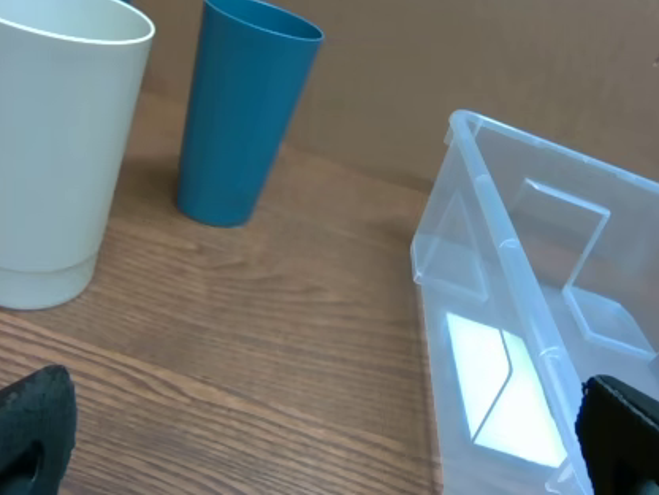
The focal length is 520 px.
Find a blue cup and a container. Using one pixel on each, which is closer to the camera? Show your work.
Blue cup: pixel (257, 48), depth ~ 33.9 cm
Container: pixel (588, 273), depth ~ 51.4 cm
Compare the depths: 33.9 < 51.4
Closer to the camera: blue cup
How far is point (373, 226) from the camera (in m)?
0.512
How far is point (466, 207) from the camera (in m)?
0.358
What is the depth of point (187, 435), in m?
0.259
